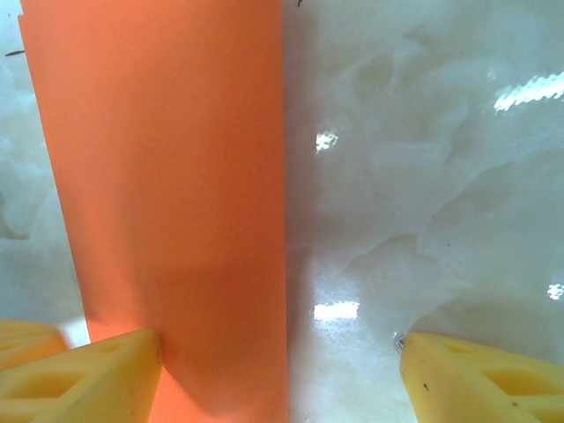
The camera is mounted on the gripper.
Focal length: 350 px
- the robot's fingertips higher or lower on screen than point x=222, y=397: higher
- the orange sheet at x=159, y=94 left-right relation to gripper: left
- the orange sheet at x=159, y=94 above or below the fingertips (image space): above
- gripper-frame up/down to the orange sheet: up: 6.4 centimetres
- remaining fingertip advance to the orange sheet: 0.9 centimetres
